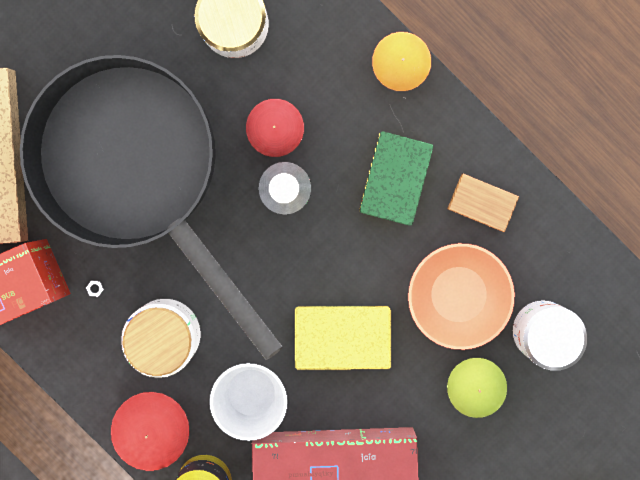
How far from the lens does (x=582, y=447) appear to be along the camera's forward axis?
2127 millimetres

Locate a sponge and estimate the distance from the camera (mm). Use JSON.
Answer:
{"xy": [342, 337], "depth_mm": 2096}

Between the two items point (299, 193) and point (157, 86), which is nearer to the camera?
point (299, 193)

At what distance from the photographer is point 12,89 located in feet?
6.837

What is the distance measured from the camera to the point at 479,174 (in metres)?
2.118

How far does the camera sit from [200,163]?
6.933 ft

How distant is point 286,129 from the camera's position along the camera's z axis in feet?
6.759

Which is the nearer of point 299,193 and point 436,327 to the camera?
point 299,193

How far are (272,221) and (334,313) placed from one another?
12.3cm

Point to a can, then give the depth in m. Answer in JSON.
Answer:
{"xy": [550, 335], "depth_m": 2.001}

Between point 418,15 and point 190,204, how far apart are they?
1.021 m

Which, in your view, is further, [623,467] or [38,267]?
[623,467]

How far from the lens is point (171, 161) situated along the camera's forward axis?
2.113 metres

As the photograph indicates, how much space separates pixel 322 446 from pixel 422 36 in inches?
45.30

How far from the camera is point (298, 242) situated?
212.0cm

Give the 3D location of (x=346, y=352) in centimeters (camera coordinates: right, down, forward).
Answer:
(2.9, 12.2, 209.6)

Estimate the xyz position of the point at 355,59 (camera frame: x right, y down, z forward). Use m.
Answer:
(0.039, -0.198, 2.114)

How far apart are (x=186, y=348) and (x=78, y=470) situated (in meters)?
1.109

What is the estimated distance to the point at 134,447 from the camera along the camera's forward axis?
2051 mm
